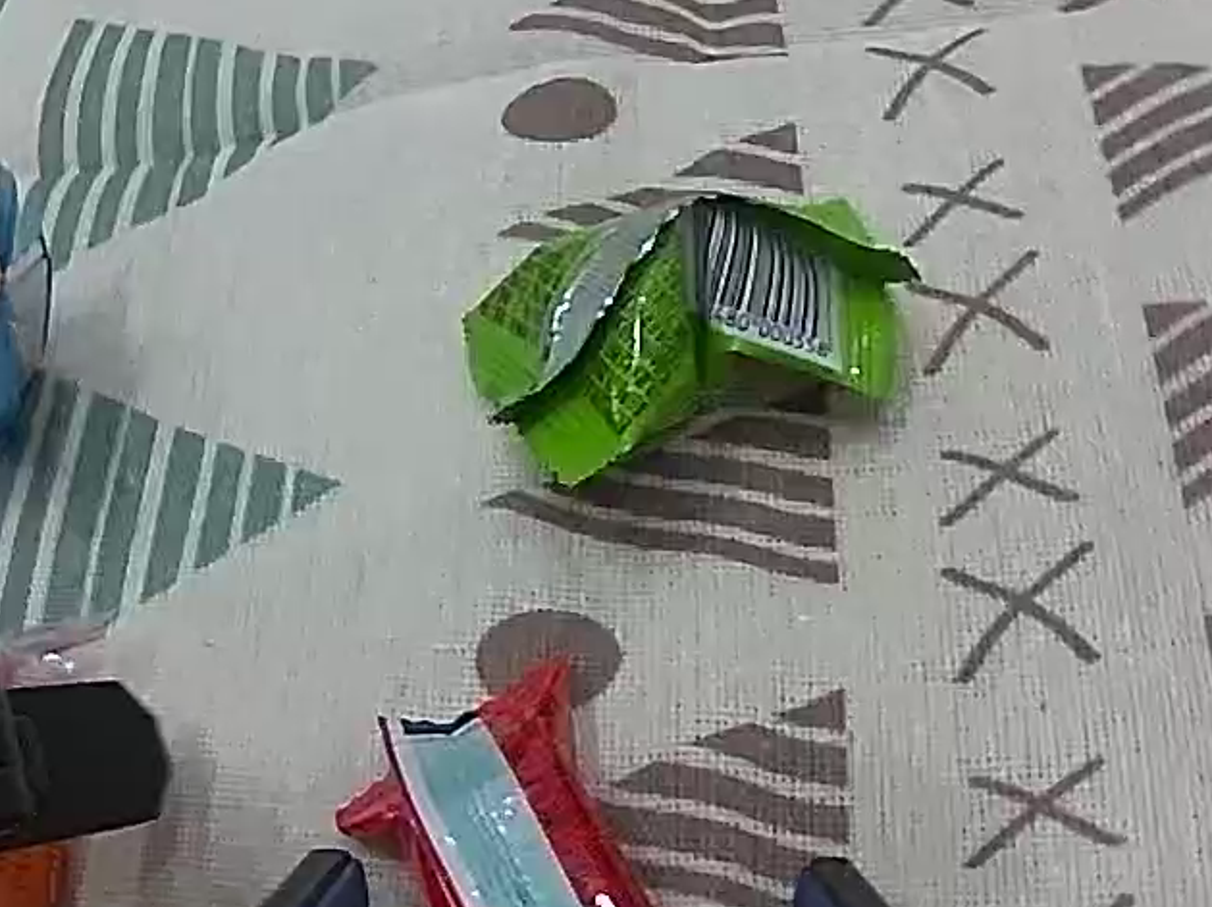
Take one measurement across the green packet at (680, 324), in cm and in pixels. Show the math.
Actual size ≈ 6.1 cm
Edges: (475, 382), (909, 261)
Size in the image = √((909 - 475)² + (382 - 261)²) = 451 px
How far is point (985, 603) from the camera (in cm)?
17.0
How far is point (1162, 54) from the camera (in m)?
0.200
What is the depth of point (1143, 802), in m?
0.152
